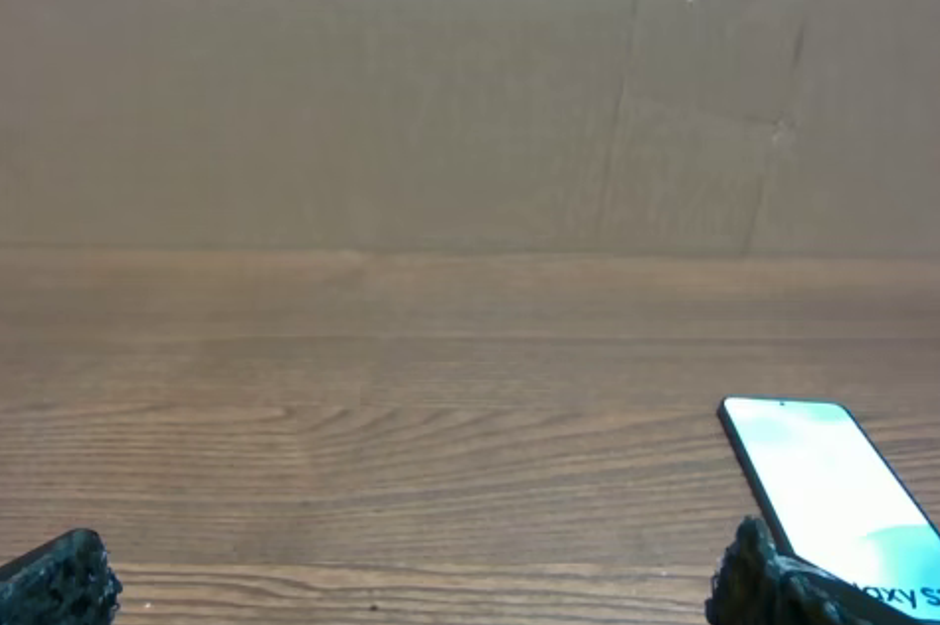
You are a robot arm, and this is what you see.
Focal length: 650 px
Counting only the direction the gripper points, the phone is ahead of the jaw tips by 17.4 cm.
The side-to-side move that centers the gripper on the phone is 21.0 cm right.
